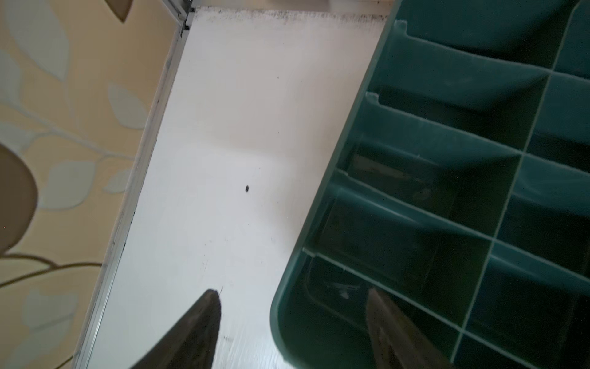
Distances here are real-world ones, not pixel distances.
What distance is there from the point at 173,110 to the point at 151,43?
0.128m

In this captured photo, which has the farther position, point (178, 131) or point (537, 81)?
point (178, 131)

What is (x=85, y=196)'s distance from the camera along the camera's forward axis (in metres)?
0.276

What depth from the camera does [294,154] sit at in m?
0.242

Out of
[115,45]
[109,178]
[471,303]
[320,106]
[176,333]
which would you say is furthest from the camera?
[109,178]

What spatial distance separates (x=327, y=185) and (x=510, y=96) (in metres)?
0.174

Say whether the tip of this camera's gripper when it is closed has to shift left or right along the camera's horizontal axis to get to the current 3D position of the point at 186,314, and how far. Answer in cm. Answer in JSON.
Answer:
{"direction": "left", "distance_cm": 3.9}

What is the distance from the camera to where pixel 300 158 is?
0.240 metres

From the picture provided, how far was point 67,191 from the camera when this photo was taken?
25.6 cm

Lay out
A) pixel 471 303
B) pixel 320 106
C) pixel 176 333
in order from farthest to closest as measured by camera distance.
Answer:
1. pixel 320 106
2. pixel 471 303
3. pixel 176 333

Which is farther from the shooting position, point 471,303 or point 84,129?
point 84,129

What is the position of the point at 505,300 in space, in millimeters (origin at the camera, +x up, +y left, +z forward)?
(-98, -189, 184)

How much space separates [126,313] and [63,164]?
0.606 feet

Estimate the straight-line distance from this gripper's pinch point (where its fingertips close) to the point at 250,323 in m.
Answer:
0.164

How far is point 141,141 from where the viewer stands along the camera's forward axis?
332 mm

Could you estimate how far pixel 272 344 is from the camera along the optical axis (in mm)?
216

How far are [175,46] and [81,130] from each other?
17.3 cm

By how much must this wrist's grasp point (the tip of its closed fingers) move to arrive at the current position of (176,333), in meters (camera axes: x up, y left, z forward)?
(0.005, 0.038, -0.027)

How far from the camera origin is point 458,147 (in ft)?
0.538

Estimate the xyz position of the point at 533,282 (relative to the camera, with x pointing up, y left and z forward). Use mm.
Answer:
(-81, -212, 182)

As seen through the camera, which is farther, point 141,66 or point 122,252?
point 141,66

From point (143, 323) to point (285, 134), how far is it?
0.271m

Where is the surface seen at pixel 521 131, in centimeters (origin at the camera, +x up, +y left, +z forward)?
(3.6, -16.5, 14.9)

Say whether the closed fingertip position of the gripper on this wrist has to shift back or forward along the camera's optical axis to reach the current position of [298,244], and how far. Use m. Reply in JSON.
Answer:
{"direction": "forward", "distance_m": 0.049}

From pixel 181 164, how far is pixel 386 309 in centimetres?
27.2

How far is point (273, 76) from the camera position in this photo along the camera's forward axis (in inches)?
10.32

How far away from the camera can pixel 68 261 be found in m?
0.272
